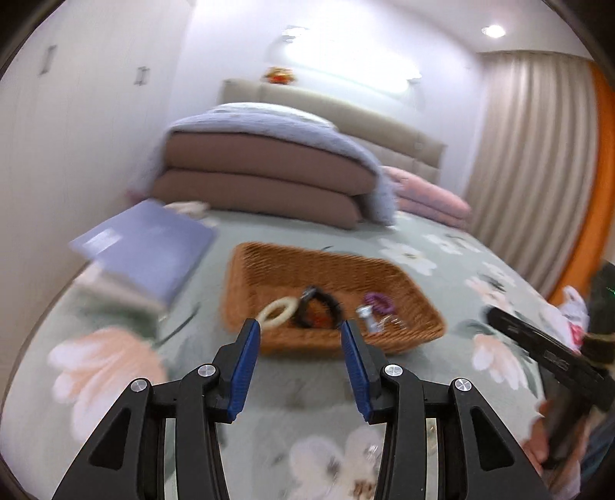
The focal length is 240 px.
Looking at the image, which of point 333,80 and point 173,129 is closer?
point 173,129

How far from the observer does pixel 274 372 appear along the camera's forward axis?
238 mm

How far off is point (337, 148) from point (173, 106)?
1.622 metres

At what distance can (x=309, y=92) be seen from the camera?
135.5 centimetres

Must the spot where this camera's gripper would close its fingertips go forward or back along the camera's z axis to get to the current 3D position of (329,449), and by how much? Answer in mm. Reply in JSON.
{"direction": "forward", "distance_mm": 40}

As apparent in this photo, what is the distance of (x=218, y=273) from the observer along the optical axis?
0.368 metres

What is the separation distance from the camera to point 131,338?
0.214m

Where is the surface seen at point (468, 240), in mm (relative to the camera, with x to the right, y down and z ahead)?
(970, -133, 1146)

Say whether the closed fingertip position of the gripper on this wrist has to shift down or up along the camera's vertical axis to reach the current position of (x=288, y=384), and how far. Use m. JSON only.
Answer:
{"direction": "down", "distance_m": 0.094}

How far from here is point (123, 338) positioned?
0.209 meters

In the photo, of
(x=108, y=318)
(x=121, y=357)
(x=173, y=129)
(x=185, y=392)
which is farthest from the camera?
(x=173, y=129)

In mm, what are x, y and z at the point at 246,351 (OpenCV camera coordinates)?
(-23, 36, 90)

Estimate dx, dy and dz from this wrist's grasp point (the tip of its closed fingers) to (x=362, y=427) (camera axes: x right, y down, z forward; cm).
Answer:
(6.1, 13.4, 6.5)

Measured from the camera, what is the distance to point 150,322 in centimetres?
24.4

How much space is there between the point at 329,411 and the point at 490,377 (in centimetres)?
29.7

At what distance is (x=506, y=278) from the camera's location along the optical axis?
756 mm

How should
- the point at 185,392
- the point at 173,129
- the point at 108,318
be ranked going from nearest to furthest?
the point at 185,392 < the point at 108,318 < the point at 173,129

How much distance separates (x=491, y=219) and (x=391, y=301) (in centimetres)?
193.4

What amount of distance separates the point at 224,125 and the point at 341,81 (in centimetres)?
151.3

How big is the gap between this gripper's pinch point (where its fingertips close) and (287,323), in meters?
0.141

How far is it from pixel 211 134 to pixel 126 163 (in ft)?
3.614

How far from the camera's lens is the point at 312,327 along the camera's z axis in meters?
0.273

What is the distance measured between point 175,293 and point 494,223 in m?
2.209

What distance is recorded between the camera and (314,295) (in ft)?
0.940

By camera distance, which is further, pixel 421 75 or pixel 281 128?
pixel 421 75

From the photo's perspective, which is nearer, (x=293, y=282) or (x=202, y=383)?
(x=202, y=383)

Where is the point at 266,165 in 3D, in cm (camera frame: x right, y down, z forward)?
(-9.6, -25.4, 57.9)
